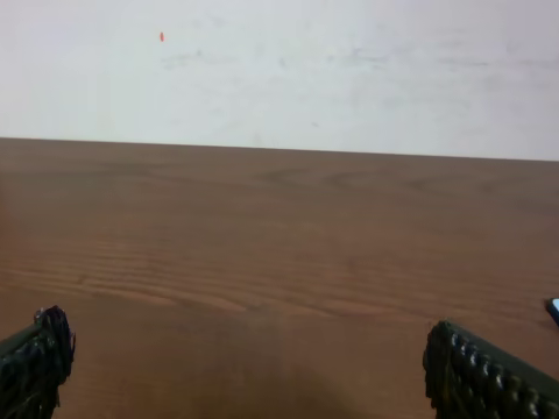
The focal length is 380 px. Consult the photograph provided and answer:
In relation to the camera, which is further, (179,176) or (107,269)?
(179,176)

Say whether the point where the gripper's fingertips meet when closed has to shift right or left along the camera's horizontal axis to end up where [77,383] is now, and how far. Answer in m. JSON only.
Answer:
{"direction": "left", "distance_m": 0.134}

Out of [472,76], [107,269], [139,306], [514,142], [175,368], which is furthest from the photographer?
[514,142]

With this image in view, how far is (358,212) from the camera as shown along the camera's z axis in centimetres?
47.0

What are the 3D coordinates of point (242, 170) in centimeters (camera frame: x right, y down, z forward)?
(-5.5, -5.7, 55.6)

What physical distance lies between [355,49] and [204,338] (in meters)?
0.446

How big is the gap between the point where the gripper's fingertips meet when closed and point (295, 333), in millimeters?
221

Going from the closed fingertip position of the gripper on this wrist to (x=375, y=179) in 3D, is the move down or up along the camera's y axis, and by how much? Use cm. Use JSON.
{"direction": "up", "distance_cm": 7.6}

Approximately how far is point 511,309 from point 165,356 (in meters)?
0.294

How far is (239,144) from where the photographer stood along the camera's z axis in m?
0.620

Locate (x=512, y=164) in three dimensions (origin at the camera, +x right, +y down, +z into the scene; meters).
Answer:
(0.358, -0.069, 0.610)

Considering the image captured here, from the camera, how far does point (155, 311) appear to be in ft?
1.032

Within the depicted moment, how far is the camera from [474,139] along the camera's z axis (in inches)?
24.04

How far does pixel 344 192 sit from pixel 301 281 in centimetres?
18.7

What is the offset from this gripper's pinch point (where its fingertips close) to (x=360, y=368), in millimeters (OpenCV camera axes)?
(68, 83, 187)

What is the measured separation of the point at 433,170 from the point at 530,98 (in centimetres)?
17.1

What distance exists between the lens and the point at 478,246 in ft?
1.379

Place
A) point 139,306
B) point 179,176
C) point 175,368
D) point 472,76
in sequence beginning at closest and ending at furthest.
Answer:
point 175,368, point 139,306, point 179,176, point 472,76

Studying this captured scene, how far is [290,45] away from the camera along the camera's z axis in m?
0.544

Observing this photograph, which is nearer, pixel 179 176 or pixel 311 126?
pixel 179 176

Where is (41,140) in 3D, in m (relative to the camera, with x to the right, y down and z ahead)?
(-0.415, -0.121, 0.624)

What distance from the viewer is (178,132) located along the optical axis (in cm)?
61.2

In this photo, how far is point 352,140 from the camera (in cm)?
61.5

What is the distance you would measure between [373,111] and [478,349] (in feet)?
1.802

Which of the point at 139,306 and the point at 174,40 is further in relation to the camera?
the point at 174,40

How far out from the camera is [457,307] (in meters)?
0.340

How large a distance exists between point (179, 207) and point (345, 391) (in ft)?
0.940
